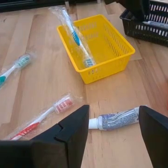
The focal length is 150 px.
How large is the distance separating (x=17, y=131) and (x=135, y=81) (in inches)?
9.11

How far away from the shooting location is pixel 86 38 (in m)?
0.374

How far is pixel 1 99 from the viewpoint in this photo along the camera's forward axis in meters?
0.317

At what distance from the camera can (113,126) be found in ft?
0.766

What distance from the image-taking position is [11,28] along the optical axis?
0.476 meters

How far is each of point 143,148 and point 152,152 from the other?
0.525 ft

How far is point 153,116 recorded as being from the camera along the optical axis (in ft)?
0.265

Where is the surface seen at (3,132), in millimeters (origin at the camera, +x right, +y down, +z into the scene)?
(-135, 83, 273)

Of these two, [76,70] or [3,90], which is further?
[3,90]

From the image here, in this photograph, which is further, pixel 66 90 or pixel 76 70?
pixel 66 90

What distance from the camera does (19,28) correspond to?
47.1cm

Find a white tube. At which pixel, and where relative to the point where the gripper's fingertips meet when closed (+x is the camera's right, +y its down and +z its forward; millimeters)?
[116, 119], offset (27, 36, 128)

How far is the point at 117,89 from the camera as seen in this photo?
0.949ft

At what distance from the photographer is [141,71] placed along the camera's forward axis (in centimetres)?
30.9

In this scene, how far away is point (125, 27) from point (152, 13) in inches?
3.97

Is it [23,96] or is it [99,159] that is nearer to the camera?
[99,159]

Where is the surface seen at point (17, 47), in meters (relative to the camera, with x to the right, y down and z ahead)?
(-0.168, -0.093, 0.414)

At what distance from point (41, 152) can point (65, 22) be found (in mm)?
332
